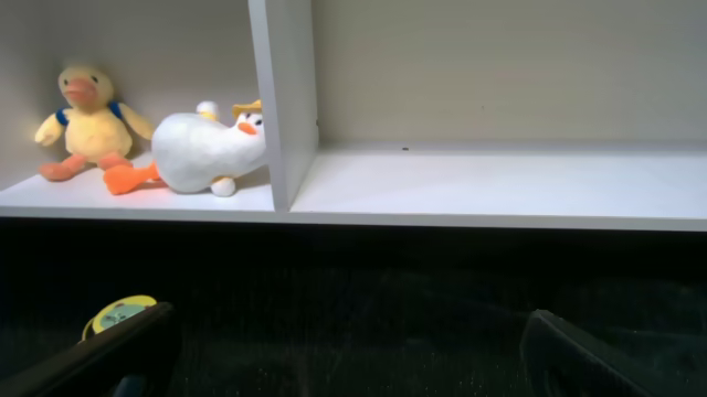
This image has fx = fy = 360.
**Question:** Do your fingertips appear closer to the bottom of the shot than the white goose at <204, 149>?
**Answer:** yes

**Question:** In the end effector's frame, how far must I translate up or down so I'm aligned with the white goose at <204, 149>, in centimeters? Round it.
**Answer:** 4 down

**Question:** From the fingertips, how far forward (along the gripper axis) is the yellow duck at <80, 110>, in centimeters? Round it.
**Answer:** 32

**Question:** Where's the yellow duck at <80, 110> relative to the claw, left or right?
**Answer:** left

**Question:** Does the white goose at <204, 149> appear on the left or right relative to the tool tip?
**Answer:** left

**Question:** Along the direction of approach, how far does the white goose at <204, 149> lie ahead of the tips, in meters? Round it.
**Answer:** 0.24

